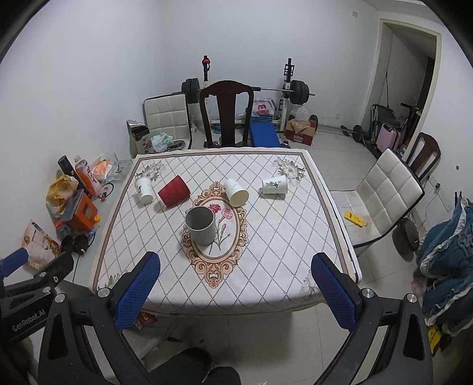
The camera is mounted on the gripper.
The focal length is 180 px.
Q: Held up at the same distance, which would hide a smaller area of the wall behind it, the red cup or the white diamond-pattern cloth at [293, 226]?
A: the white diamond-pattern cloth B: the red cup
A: B
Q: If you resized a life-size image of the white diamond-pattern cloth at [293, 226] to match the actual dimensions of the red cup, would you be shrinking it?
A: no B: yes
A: B
